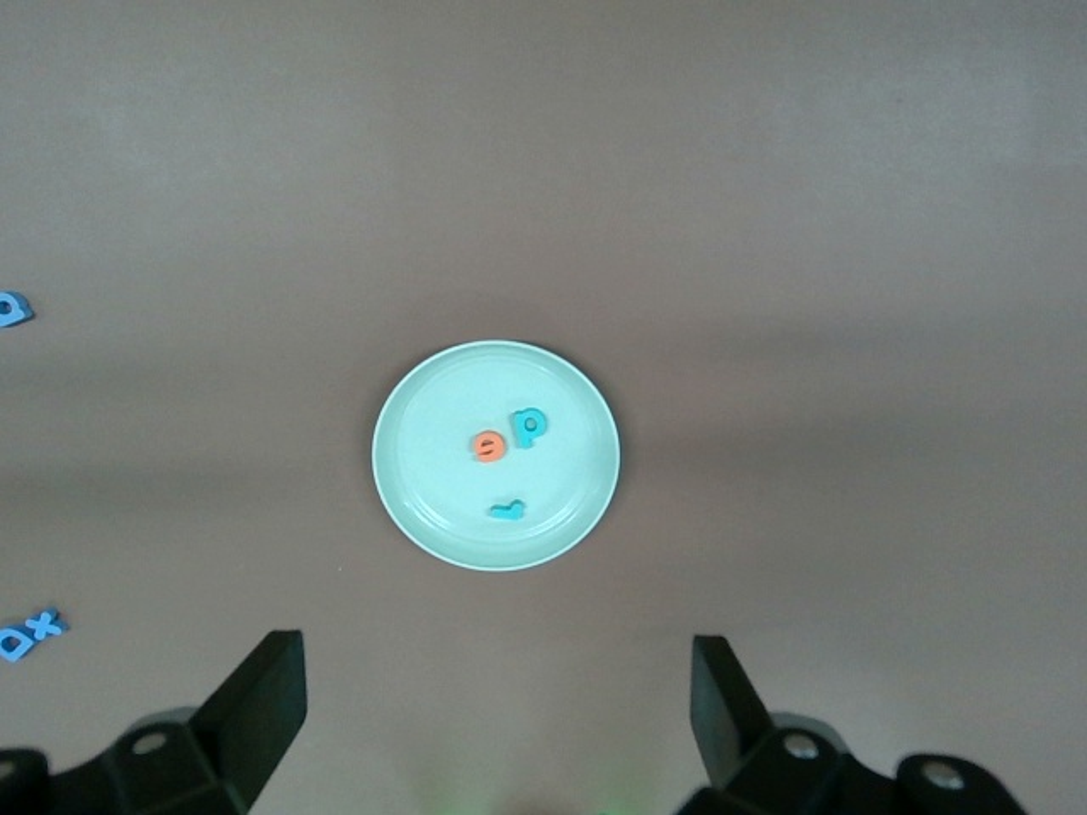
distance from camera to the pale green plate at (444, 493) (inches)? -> 21.9 inches
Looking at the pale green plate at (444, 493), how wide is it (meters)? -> 0.199 meters
